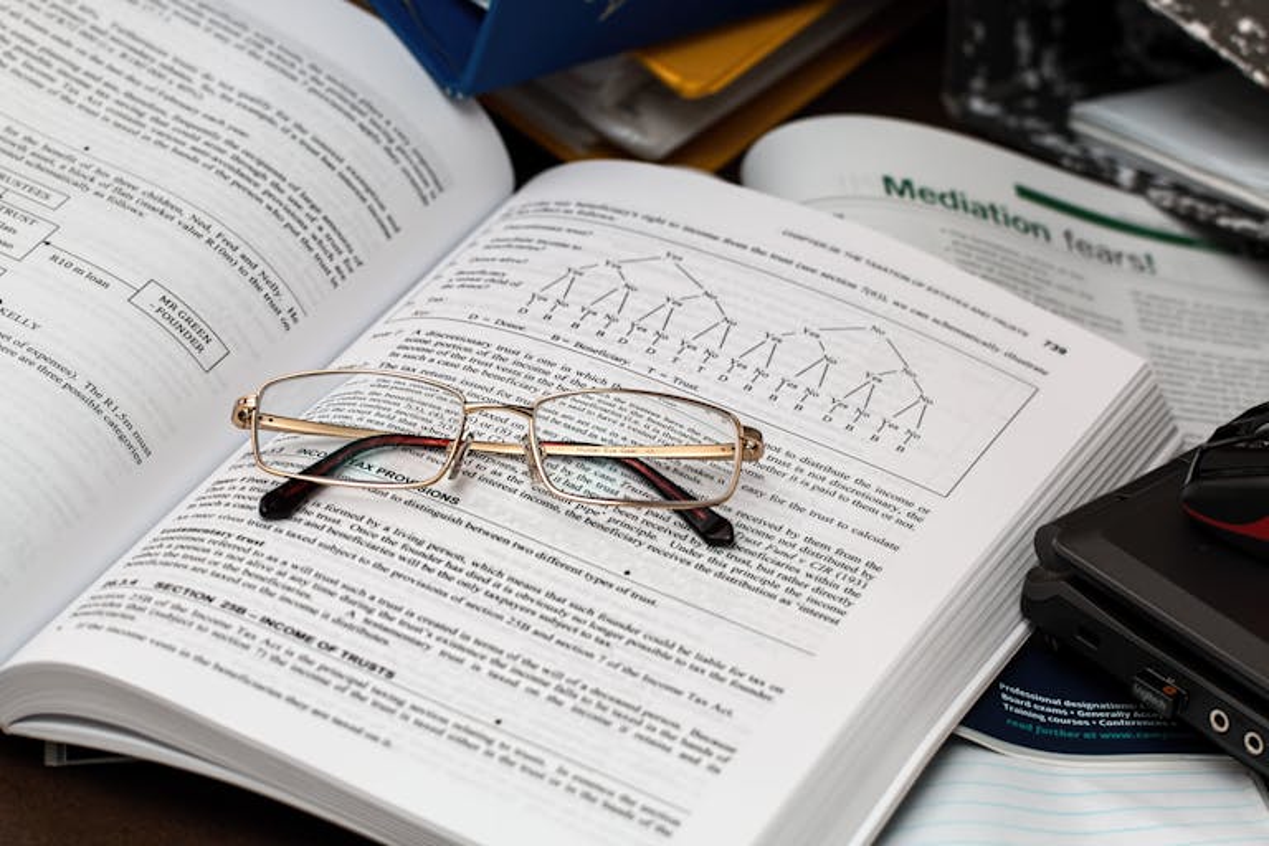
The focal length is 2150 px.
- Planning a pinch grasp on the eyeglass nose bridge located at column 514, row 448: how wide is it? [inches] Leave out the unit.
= 0.7
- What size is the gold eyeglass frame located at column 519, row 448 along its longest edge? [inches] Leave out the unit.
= 5.2
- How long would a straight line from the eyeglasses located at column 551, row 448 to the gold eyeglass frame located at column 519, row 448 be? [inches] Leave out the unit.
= 0.3
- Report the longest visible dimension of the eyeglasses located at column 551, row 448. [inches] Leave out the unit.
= 5.3
